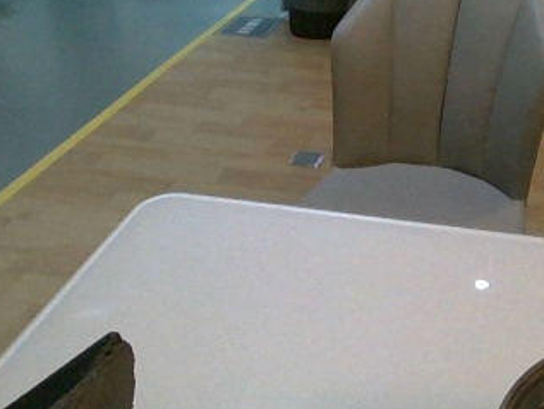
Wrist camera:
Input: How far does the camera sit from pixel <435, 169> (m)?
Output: Roughly 1.560 m.
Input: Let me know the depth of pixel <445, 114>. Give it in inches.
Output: Maybe 55.3 in.
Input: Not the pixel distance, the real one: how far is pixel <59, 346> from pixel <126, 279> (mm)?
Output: ~113 mm
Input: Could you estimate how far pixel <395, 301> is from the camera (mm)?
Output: Depth: 687 mm.
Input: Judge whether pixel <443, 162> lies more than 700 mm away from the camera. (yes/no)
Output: yes
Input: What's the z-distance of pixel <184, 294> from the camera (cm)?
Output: It's roughly 71.4 cm from the lens.
